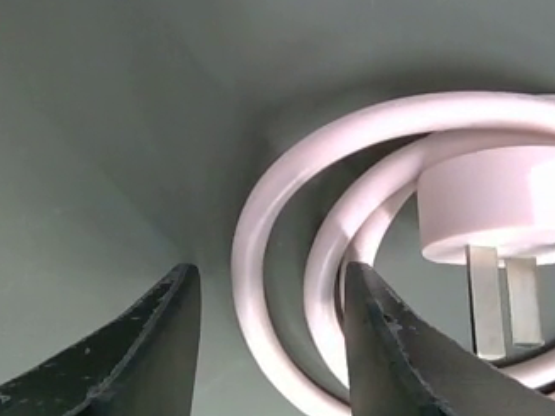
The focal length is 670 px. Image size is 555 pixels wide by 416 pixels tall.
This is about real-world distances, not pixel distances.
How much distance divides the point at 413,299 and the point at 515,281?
0.033 metres

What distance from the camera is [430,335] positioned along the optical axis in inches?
4.00

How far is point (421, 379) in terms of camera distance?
8.4cm

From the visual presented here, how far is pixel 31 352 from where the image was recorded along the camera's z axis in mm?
160

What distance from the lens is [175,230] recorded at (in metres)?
0.148

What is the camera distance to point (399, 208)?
5.63 inches

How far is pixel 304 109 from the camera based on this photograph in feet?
0.454

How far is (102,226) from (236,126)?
37 mm

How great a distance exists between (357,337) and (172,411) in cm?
3.5

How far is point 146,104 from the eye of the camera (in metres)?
0.134

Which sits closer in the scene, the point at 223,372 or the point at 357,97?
the point at 357,97

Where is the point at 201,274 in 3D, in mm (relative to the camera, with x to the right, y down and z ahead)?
(-18, 15, 155)

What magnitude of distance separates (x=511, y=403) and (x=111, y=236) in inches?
3.81

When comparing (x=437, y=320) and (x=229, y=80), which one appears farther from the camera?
(x=437, y=320)

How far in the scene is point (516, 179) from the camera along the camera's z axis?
0.391 ft

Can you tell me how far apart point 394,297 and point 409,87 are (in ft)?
0.150

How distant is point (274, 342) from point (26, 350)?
2.32 inches

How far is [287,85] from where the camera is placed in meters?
0.136

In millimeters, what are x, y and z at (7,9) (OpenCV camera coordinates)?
(-50, -37, 123)

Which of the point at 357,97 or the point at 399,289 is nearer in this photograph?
the point at 357,97

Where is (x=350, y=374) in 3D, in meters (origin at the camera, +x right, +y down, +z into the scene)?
(0.014, 0.032, 0.129)
